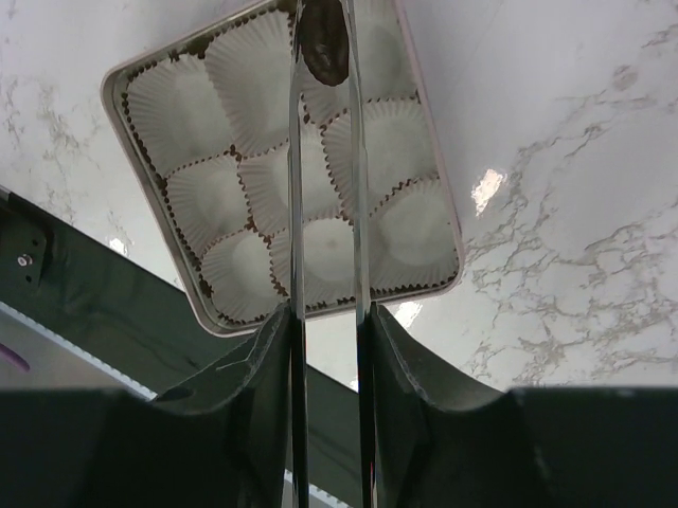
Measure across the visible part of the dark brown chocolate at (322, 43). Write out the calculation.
Real size ≈ 1.9 cm
Opposite edges: (299, 43), (348, 43)
Size in the image = 348 - 299 = 49 px
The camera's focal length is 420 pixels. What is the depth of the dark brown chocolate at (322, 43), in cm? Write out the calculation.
Distance = focal length × real size / size in the image = 420 × 1.9 / 49 = 16.3 cm
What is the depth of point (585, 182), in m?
0.25
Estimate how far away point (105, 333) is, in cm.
38.1
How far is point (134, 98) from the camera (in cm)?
26.4
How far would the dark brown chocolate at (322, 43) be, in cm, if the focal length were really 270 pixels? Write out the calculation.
Distance = focal length × real size / size in the image = 270 × 1.9 / 49 = 10.5 cm
